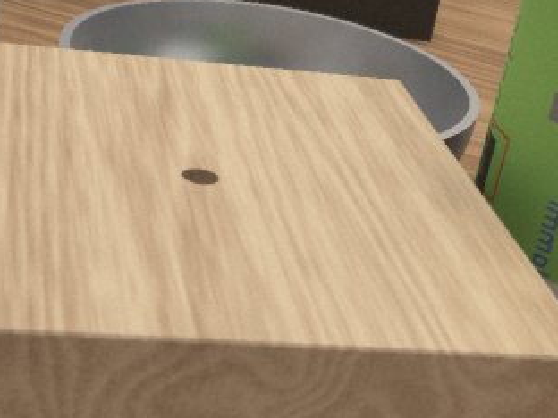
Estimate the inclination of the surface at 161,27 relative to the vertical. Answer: 9°
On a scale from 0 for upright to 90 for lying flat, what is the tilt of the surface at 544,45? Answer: 0°
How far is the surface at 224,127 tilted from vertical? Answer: 90°
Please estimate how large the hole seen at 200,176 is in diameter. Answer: 7 millimetres
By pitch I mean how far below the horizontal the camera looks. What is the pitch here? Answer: 24°
